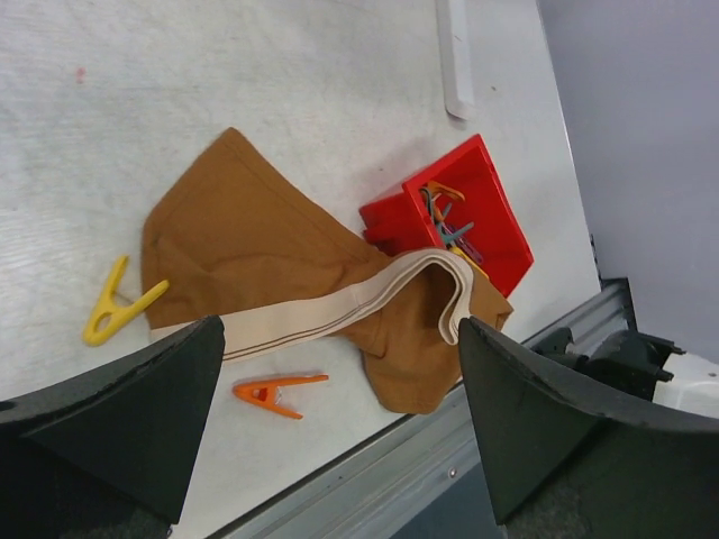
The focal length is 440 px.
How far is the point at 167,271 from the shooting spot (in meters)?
0.29

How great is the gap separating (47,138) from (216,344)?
0.735ft

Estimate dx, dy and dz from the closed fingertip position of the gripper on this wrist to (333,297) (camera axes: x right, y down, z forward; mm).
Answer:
(-14, 0, 199)

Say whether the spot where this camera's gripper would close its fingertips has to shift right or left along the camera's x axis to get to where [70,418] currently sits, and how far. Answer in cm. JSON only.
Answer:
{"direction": "left", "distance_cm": 4.1}

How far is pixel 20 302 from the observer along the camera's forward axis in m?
0.26

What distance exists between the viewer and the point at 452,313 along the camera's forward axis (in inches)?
13.36

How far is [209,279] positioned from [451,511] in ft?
1.13

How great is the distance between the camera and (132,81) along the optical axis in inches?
11.94

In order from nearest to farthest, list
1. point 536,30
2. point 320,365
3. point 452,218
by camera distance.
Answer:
point 320,365
point 452,218
point 536,30

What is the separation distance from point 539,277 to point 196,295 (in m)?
0.46

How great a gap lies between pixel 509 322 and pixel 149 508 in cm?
49.9

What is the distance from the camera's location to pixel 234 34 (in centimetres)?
35.4

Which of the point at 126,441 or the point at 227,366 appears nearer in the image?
the point at 126,441

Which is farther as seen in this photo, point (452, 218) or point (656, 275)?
point (656, 275)

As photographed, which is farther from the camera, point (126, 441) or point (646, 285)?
point (646, 285)

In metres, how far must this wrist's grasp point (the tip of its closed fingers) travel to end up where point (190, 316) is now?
0.19

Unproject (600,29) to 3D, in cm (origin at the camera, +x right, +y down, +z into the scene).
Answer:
(37.8, -38.0, 67.7)

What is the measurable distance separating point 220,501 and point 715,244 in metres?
0.72

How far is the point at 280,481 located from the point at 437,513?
7.39 inches

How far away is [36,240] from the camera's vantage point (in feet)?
0.86

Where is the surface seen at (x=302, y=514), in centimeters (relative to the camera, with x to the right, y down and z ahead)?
(-4.3, 19.2, 35.0)

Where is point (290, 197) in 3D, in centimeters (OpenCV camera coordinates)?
(-5.5, -6.4, 36.6)

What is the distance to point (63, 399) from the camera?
78mm

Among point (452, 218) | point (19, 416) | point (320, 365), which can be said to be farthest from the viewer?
point (452, 218)

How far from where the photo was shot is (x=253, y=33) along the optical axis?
14.32 inches

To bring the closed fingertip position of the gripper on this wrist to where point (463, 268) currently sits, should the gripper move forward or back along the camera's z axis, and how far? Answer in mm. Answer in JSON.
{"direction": "forward", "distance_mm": 177}

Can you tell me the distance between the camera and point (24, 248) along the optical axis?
0.26 m
